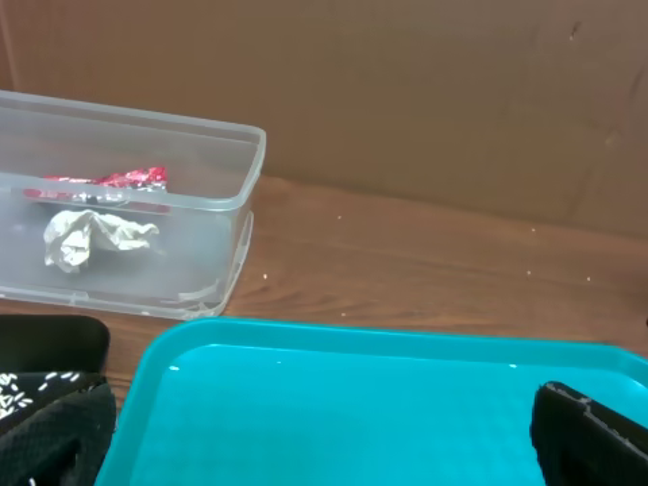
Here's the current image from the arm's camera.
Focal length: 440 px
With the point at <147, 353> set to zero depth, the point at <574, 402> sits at -20.4 centimetres.
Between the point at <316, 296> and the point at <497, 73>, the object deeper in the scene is the point at <497, 73>.
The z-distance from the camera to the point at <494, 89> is 53.7 centimetres.
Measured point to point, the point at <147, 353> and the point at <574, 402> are 26.4 centimetres apart.
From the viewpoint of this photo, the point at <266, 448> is 25.7 centimetres away.
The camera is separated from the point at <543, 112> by 54.8 centimetres.
